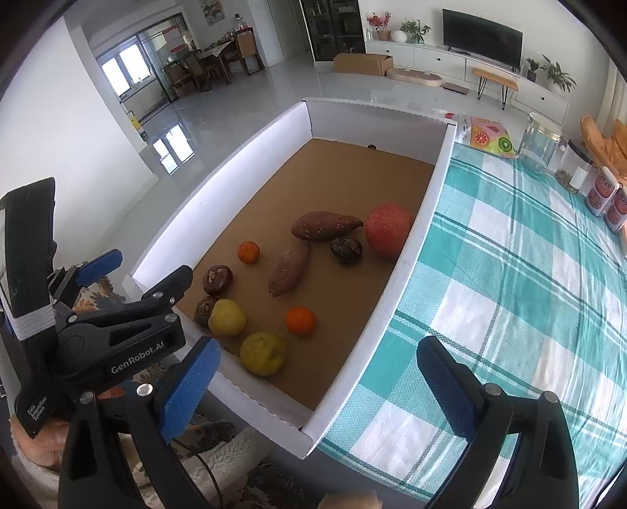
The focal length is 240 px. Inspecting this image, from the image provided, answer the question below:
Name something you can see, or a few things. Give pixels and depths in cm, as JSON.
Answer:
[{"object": "box", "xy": [408, 259], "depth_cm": 20.2}, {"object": "checked cloth", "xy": [510, 282], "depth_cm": 26.4}, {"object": "apple", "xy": [388, 231], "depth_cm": 26.2}]

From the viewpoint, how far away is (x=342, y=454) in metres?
0.210

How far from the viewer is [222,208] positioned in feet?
1.182

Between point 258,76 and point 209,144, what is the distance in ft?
6.781

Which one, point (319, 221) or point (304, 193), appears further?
point (304, 193)

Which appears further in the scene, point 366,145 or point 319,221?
point 366,145

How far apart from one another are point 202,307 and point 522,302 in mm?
443

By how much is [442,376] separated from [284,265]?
234 millimetres

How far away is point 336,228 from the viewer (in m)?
0.315

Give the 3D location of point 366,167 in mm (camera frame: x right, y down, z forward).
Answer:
(90, -185, 404)

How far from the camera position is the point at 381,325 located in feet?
0.588

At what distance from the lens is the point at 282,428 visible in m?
0.152

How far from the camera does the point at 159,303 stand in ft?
0.376

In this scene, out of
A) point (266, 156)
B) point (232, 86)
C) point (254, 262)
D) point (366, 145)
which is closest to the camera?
point (254, 262)

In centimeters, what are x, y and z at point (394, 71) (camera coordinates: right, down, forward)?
(82.2, -209.8, 181.6)

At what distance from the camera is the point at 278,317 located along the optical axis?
295 millimetres

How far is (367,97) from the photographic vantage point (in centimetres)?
167.6

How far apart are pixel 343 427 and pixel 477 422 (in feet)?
0.704
